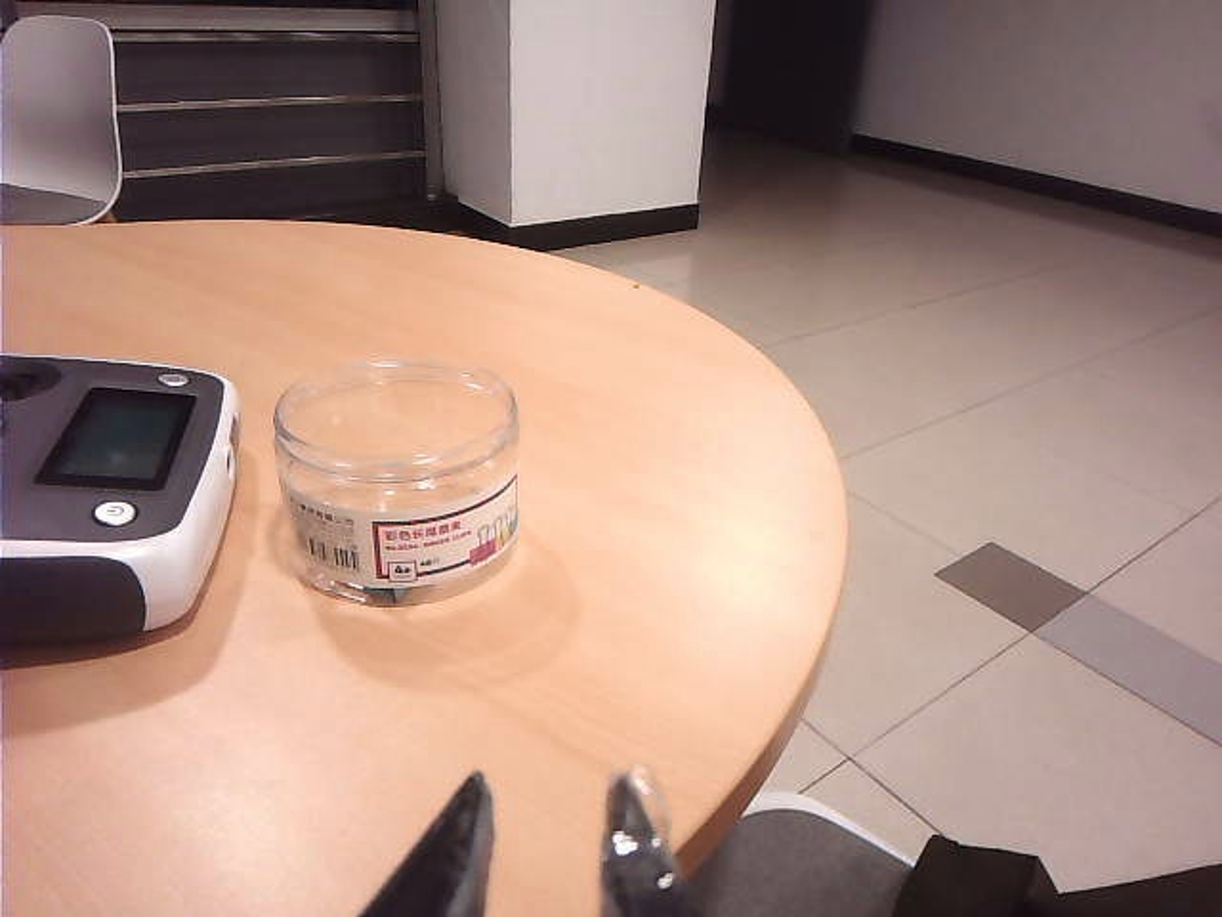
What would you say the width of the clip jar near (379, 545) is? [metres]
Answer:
approx. 0.091 m
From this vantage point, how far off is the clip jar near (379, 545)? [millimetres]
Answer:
approx. 335 mm
